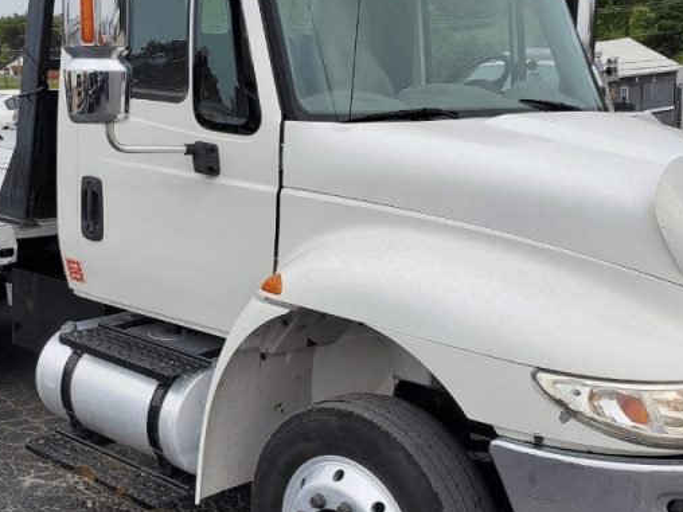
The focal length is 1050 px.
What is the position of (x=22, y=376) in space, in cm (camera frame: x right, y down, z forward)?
(-197, 75, 640)

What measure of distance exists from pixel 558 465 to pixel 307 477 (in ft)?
2.82

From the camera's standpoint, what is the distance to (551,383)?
276 cm

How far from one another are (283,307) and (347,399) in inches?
14.0

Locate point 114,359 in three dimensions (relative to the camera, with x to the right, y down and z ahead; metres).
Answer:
(-0.88, 0.40, 4.04)

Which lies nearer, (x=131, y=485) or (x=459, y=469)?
(x=459, y=469)

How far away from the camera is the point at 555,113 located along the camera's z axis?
3.82 metres

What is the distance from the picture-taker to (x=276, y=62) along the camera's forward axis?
3480 mm

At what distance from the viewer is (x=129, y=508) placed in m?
4.49

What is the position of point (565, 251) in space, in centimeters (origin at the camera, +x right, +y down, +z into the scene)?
(62, -1, 294)

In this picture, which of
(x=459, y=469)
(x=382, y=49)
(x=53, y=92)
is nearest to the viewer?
(x=459, y=469)

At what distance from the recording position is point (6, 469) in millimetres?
4926

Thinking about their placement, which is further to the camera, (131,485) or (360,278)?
(131,485)

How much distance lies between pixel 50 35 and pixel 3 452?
210 centimetres

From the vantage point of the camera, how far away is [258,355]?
11.9 ft

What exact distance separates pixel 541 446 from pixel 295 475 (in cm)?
86

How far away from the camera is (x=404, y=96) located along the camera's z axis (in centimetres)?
360

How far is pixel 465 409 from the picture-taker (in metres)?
2.92

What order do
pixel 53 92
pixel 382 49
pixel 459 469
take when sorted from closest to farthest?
1. pixel 459 469
2. pixel 382 49
3. pixel 53 92

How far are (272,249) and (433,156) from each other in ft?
2.26

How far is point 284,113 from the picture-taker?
3473 mm

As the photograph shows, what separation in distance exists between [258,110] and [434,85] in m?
0.64

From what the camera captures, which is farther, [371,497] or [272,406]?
[272,406]
